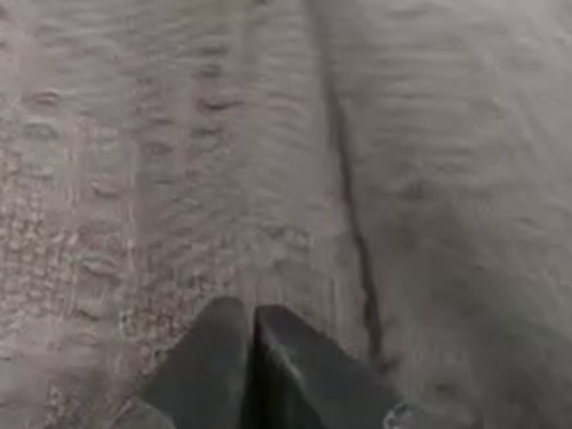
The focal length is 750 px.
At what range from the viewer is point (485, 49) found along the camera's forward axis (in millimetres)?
116

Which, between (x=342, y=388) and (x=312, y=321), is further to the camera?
(x=312, y=321)

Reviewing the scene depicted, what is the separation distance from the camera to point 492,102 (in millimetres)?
112

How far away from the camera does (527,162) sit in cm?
10.8

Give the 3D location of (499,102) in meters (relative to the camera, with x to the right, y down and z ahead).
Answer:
(0.030, -0.016, 0.112)

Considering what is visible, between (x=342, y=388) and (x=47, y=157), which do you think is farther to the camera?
(x=47, y=157)

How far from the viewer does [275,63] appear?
5.04 inches

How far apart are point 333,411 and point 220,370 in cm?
1.5

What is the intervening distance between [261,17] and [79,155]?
0.136 ft

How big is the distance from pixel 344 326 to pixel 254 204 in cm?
2.3

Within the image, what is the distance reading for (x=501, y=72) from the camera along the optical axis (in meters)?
0.11

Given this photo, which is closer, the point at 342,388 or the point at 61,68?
the point at 342,388

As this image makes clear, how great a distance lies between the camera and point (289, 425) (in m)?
0.08

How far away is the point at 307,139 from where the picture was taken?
123 mm

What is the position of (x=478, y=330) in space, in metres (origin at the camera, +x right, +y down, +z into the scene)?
(0.026, 0.016, 0.107)

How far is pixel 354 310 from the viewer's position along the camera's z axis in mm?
112

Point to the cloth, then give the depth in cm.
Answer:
(12, 137), 11.2 cm

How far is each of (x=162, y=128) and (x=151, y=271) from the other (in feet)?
0.08
